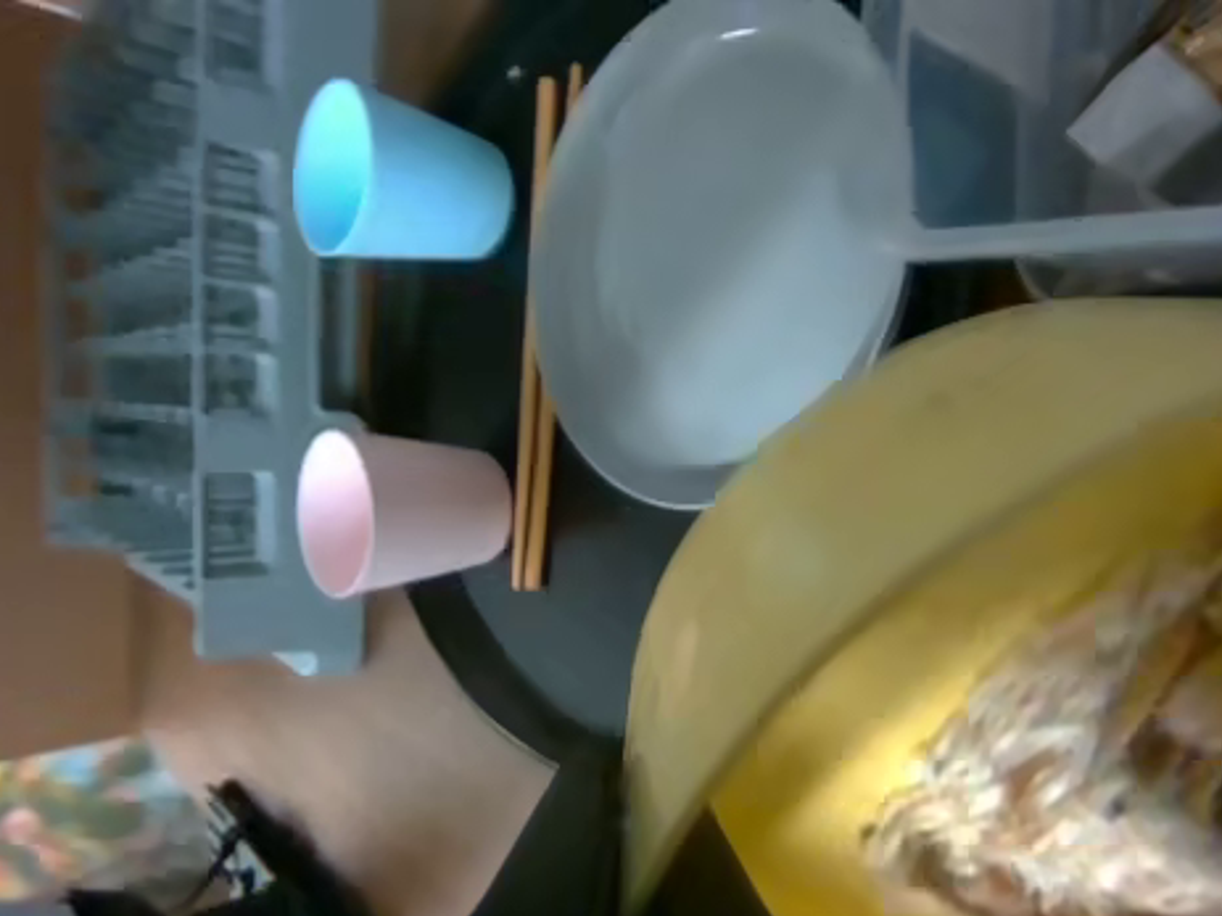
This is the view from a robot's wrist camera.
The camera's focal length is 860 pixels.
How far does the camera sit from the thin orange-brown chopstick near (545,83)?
Approx. 16 inches
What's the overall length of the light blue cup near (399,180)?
Approx. 4 inches
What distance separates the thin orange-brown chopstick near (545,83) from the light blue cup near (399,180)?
Approx. 3 inches
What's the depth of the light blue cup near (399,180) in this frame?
Approx. 15 inches
